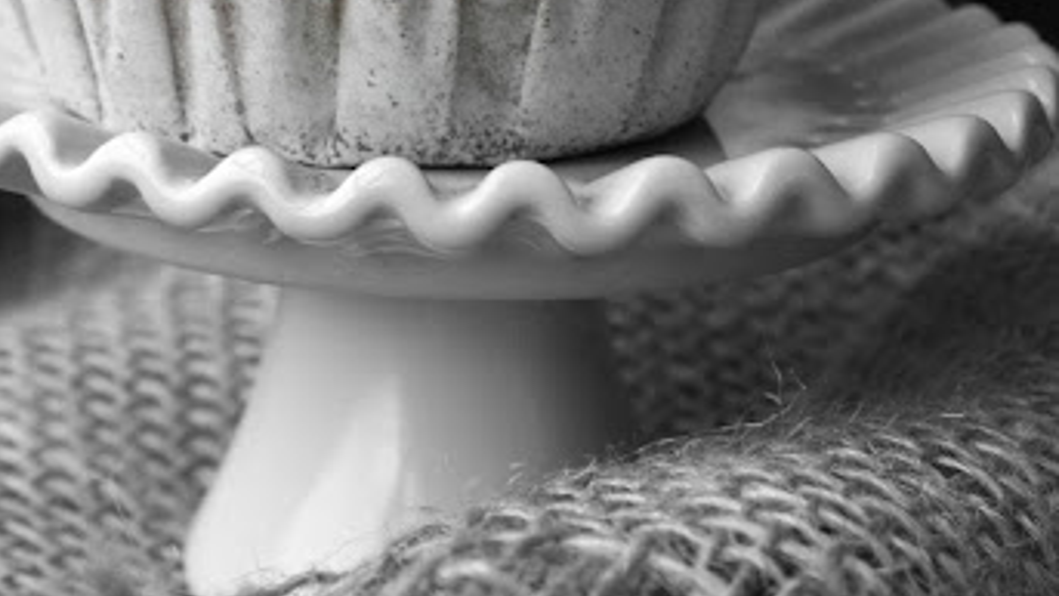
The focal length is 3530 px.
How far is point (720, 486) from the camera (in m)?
0.236
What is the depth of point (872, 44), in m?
0.279
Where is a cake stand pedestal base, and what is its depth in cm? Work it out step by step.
Location: (396, 424)
Edge pixels: (192, 523), (603, 338)
Size in pixels = sqrt((603 - 192)**2 + (523 - 338)**2) = 451 px
Actual size ~ 3.3 cm
Depth = focal length * actual size / size in pixels = 3530 * 3.3 / 451 = 25.8 cm
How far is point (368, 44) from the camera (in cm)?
24.3
